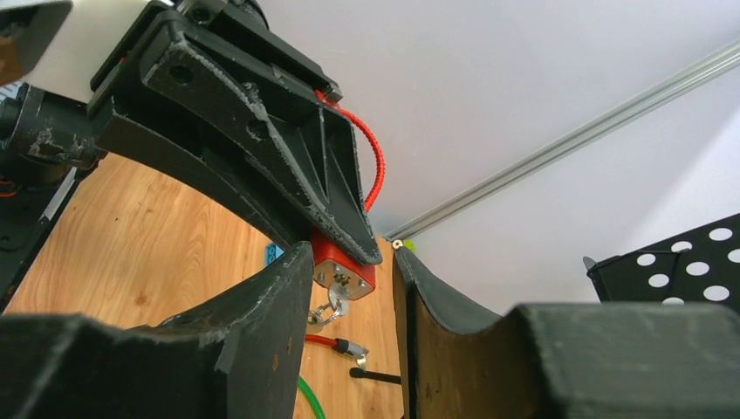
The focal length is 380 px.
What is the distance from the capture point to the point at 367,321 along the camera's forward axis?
0.785m

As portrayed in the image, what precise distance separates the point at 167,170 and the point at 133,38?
5.1 cm

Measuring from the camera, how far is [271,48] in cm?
16.1

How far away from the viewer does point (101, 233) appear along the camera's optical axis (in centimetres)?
46.3

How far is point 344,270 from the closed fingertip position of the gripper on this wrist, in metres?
0.018

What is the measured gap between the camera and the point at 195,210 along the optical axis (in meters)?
0.586

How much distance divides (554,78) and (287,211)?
2.413 feet

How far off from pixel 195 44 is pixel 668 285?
0.579 metres

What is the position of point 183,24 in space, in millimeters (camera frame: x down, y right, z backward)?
(-62, -62, -126)

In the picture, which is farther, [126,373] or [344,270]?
[344,270]

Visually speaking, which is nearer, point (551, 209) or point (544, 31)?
point (544, 31)

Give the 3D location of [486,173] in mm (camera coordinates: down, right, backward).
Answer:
(-83, 295, -916)

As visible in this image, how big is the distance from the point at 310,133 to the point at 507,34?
0.615 metres

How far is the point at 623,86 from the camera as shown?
2.480 ft

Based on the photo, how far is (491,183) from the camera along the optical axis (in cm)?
92.5

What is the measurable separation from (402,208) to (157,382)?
954mm

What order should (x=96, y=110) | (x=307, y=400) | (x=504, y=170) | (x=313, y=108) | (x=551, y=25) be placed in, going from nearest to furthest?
1. (x=96, y=110)
2. (x=313, y=108)
3. (x=307, y=400)
4. (x=551, y=25)
5. (x=504, y=170)

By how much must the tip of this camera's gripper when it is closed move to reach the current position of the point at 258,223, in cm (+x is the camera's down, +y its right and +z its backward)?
(-1.1, -4.2, -2.0)

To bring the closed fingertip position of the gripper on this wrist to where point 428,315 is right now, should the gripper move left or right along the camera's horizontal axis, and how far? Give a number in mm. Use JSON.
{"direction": "right", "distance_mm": 19}

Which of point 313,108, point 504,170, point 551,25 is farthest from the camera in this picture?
point 504,170

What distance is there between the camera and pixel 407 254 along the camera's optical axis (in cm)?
12.8

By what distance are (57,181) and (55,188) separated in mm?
18

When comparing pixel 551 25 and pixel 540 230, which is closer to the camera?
pixel 551 25

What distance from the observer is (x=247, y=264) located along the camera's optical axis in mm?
614

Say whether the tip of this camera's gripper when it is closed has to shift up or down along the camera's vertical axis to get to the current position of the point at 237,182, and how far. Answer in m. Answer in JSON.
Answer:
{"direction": "up", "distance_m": 0.029}

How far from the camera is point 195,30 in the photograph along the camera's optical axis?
5.12 inches

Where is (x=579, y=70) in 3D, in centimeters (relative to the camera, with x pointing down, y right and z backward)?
(-26.6, 41.6, -72.2)
